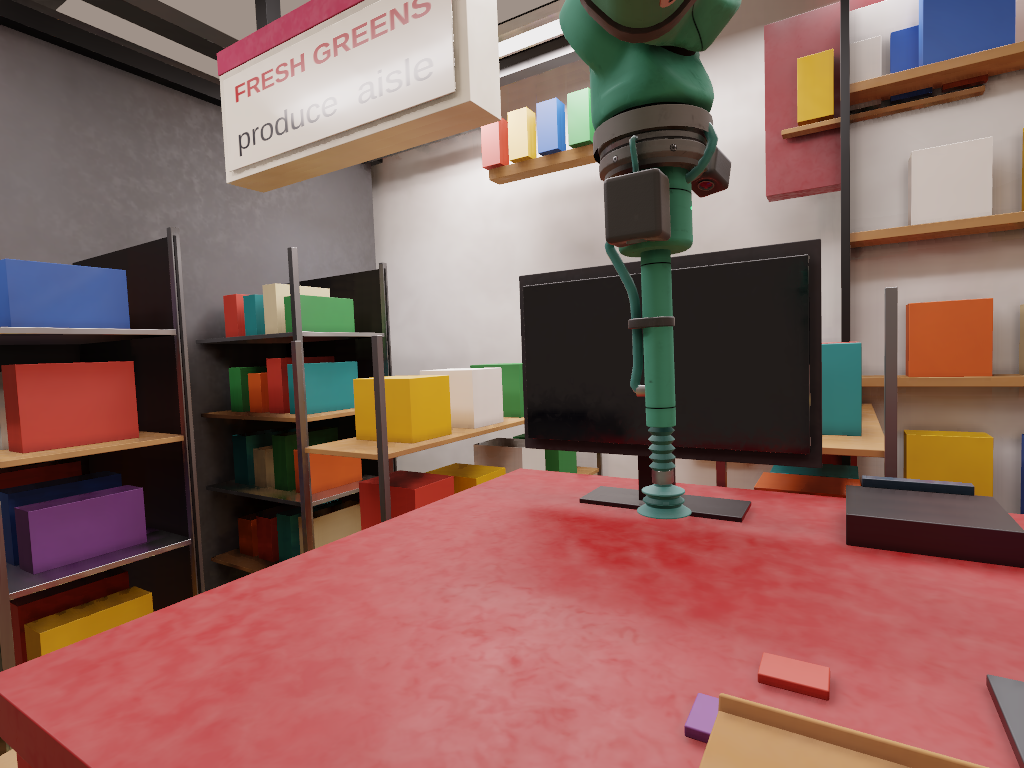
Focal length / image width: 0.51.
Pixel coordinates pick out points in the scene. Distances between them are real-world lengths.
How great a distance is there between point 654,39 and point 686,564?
86.9cm

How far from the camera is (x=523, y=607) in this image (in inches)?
32.12

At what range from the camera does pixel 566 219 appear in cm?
324.7

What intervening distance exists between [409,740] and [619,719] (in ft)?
0.70

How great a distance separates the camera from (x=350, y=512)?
283.2 centimetres

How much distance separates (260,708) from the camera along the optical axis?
60.1 cm

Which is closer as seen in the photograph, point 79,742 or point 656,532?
point 79,742

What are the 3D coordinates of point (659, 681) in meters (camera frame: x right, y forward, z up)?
(0.169, 0.623, -0.340)

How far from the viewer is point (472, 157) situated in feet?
11.70

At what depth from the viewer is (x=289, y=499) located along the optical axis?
254.5 centimetres

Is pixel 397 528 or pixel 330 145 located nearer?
pixel 397 528

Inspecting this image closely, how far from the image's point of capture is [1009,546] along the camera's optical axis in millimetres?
893

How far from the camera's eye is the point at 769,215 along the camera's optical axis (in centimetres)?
268.0

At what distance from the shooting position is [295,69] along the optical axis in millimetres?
1738

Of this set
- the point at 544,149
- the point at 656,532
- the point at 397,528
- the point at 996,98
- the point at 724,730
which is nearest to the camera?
the point at 724,730

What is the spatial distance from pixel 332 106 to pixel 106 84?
1.66m

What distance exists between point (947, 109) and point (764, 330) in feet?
5.71

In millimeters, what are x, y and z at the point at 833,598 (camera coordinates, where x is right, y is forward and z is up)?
(477, 807, -318)

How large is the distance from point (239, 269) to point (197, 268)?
0.23m

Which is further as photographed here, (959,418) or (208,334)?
(208,334)

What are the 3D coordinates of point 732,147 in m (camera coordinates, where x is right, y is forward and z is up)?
(1.113, 2.747, 1.194)

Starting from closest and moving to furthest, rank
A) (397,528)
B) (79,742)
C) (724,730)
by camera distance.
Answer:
(724,730) < (79,742) < (397,528)

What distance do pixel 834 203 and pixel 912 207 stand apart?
1.871ft
